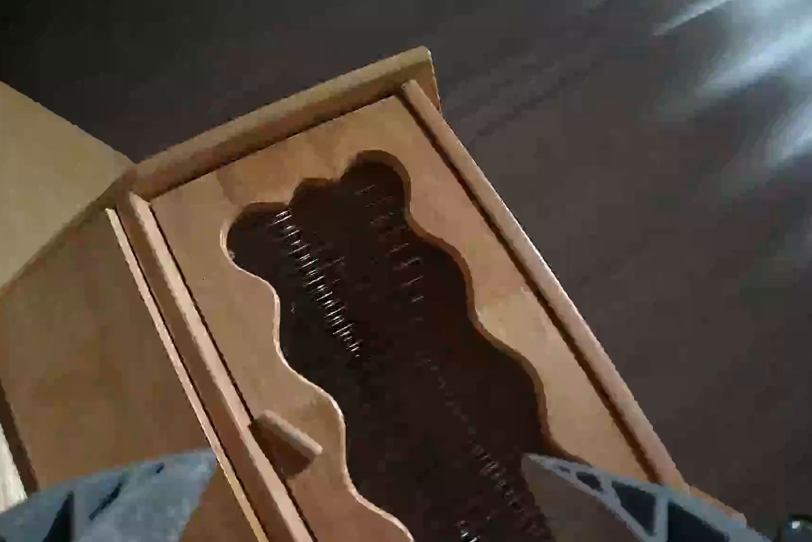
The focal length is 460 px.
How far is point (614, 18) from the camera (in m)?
1.127
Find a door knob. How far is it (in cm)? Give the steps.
Pixel: (286, 442)
Opposite edges: (262, 412), (305, 469)
Span in pixels = sqrt((305 - 262)^2 + (469 - 412)^2) = 71 px
Real span ≈ 4.1 cm
Depth = focal length * real span / span in pixels = 460 * 4.1 / 71 = 26.6 cm
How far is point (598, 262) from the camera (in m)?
1.096
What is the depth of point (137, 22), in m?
1.417
